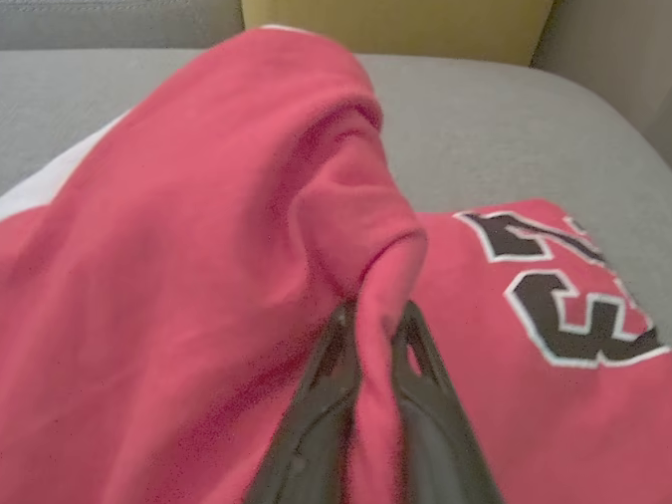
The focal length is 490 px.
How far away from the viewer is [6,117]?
0.306 meters

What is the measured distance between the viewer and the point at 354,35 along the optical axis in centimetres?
47.3

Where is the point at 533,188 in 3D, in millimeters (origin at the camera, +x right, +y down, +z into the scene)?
(124, -40, 303)

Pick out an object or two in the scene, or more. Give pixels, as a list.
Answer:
- garment (149, 296)

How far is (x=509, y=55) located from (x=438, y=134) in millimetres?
255

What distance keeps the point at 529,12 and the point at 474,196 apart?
30.4cm

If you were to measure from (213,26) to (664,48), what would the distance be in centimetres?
43.1

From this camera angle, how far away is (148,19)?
510mm

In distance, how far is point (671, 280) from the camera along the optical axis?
0.265 m

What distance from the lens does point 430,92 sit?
37.4 centimetres

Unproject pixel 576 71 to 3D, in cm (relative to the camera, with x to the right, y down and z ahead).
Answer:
(23.6, -17.8, 47.3)

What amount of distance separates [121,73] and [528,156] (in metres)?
0.283

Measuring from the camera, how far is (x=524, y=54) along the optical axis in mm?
524

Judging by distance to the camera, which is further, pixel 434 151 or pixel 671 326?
pixel 434 151

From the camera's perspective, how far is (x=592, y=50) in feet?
1.474

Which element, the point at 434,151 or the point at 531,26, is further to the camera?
the point at 531,26

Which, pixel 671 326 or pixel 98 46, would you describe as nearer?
pixel 671 326

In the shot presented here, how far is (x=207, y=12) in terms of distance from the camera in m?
0.533
